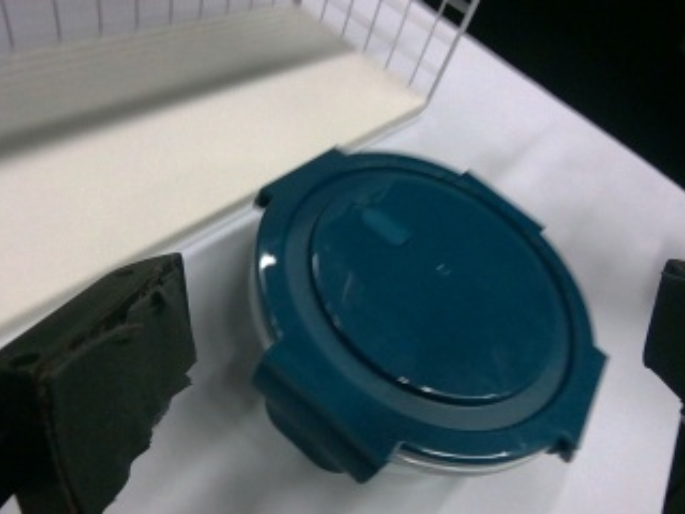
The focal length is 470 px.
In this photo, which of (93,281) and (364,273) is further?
(93,281)

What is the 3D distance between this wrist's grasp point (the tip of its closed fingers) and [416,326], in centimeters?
5.7

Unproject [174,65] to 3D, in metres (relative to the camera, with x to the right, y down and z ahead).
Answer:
(-0.109, -0.125, 0.310)

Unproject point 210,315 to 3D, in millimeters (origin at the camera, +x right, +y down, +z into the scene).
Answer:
(-62, 28, 225)

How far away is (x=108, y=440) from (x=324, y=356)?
87mm

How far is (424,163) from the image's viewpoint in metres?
0.230

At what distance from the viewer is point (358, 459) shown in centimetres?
13.8

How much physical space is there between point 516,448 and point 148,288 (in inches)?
5.04

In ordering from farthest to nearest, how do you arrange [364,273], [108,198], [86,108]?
[86,108], [108,198], [364,273]

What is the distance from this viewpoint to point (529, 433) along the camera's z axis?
6.05 inches

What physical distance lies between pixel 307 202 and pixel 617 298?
250 mm

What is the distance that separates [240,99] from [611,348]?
0.948 feet

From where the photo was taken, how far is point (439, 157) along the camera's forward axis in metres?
0.361

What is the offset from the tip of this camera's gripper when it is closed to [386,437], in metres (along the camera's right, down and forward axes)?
(-0.004, 0.047, 0.027)

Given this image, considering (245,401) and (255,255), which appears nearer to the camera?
(255,255)

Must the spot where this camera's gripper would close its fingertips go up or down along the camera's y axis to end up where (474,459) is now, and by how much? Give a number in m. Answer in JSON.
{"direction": "down", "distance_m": 0.056}

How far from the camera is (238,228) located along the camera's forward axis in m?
0.263

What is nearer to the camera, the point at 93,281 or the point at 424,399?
the point at 424,399

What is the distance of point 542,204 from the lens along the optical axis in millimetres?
364

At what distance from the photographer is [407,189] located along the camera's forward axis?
214 mm

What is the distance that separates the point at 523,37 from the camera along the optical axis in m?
0.597

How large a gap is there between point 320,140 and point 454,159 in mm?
120

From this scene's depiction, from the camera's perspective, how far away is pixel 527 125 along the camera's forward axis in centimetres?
44.1

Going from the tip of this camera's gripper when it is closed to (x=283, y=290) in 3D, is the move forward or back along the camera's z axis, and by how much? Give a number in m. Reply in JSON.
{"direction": "forward", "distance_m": 0.048}

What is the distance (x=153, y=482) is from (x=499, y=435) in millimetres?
127

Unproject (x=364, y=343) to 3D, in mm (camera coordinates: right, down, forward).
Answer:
(8, 29, 155)

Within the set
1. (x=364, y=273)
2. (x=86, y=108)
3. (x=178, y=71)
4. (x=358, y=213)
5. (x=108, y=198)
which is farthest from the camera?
(x=178, y=71)
